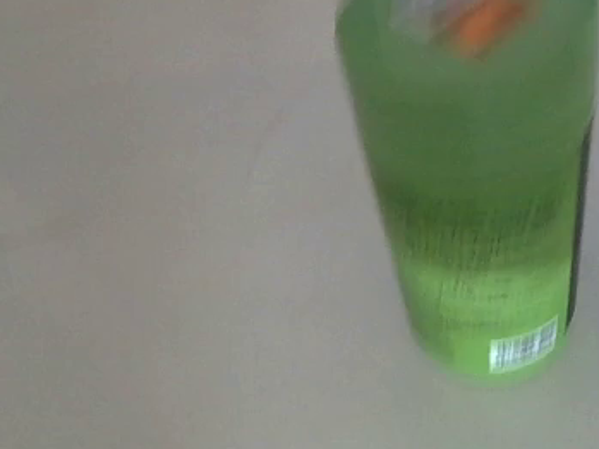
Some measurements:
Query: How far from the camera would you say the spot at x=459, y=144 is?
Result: Approximately 12.0 cm.
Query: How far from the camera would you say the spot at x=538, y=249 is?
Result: Approximately 14.3 cm.
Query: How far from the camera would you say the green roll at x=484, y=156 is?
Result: Approximately 12.1 cm.
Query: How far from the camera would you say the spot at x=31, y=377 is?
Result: Approximately 23.6 cm.
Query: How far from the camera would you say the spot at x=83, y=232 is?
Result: Approximately 27.8 cm.
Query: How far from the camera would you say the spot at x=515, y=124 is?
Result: Approximately 11.6 cm.
